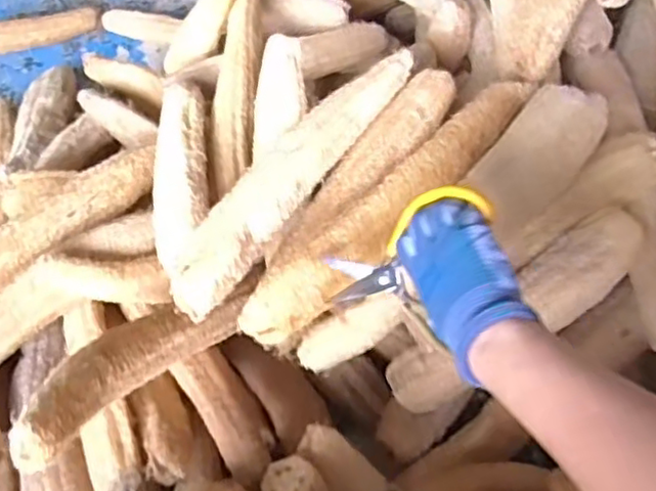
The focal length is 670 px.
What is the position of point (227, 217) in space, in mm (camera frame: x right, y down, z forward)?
(-107, -31, 706)

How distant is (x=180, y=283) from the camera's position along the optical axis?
26.95 inches

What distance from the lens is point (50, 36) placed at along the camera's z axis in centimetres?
143.5

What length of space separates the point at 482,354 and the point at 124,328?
0.371 meters

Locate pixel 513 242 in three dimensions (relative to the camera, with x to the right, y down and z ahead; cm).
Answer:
(22.1, -0.6, 82.6)

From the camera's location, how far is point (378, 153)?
0.771 metres

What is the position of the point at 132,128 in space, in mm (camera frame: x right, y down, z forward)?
(-306, -184, 1016)

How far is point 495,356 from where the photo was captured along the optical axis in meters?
0.451

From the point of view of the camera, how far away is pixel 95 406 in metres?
0.594

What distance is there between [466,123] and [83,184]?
1.599 feet

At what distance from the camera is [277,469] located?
28.28 inches

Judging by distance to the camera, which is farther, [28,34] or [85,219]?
[28,34]

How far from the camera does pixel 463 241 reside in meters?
0.504

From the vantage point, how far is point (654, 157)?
733 millimetres

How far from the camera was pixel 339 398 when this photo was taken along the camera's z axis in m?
0.892

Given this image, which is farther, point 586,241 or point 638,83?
point 638,83

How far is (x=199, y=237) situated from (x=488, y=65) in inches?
19.49

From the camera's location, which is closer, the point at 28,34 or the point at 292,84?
the point at 292,84

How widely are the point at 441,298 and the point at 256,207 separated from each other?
265 millimetres

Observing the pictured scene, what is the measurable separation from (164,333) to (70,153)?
0.470 m

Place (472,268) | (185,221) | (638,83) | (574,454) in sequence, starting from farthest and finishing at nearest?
(638,83), (185,221), (472,268), (574,454)

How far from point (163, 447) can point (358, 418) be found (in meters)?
0.264

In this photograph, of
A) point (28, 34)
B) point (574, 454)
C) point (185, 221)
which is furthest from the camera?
point (28, 34)
